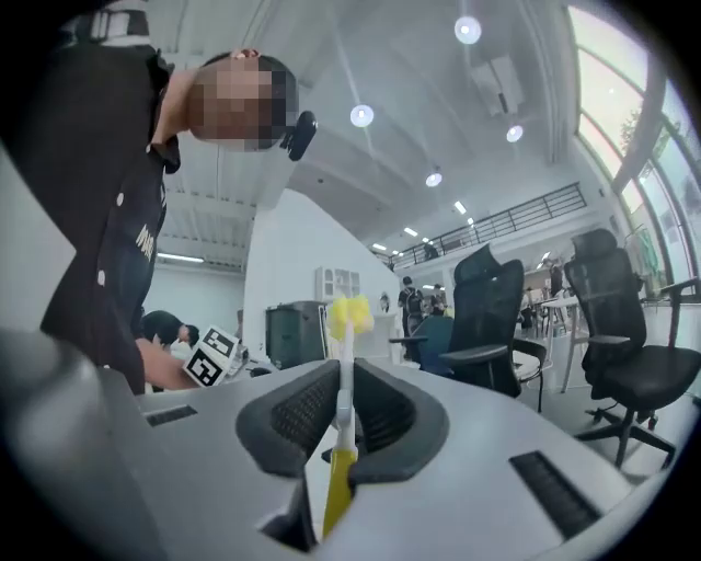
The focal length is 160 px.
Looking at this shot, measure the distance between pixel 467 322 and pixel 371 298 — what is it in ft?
10.62

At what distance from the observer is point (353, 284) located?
3.69m

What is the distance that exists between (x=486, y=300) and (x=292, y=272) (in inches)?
113.66

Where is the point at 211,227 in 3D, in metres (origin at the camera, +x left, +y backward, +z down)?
(2.745, -2.716, -1.027)

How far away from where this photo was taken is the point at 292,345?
154.3cm

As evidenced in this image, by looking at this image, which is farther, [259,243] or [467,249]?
[467,249]

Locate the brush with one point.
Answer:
(346,328)

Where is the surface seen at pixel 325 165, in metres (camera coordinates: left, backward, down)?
(0.775, -5.225, -4.010)

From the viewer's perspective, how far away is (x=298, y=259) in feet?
10.25

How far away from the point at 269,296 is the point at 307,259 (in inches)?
57.72

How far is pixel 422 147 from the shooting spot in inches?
171.51

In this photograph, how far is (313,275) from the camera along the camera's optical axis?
3.24m

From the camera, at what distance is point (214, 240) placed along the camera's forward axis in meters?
3.20

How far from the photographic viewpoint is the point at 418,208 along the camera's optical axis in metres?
6.78

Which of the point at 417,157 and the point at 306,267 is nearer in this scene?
the point at 306,267

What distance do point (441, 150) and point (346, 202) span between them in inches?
167.57

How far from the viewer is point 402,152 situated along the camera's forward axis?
468.8 cm

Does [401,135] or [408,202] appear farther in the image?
[408,202]
